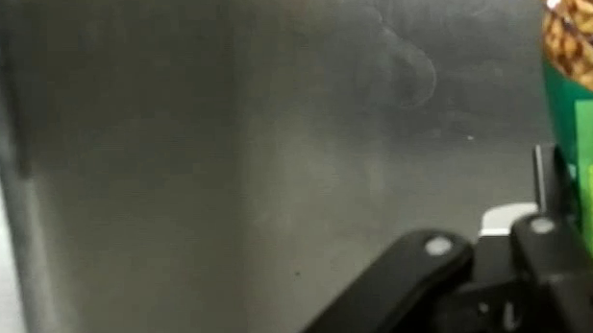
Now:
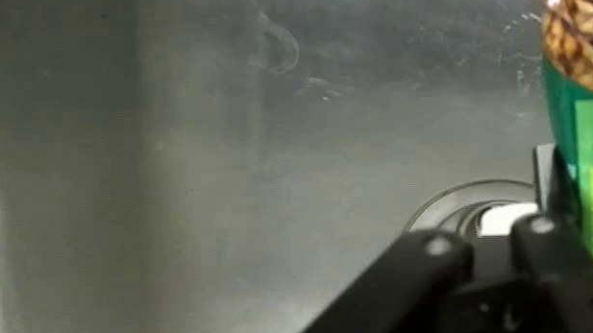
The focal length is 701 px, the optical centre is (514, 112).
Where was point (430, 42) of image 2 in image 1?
out of view
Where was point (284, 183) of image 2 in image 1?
hidden
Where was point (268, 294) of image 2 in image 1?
out of view
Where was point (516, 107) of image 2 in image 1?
out of view
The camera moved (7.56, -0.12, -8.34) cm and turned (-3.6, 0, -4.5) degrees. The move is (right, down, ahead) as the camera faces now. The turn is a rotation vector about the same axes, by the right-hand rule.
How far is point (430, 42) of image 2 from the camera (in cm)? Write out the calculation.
Same point in image 1: out of view, so can't triangulate
Depth: about 33.0 cm
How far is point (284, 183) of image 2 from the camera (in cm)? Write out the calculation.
Same point in image 1: hidden, so can't triangulate
Depth: about 36.1 cm
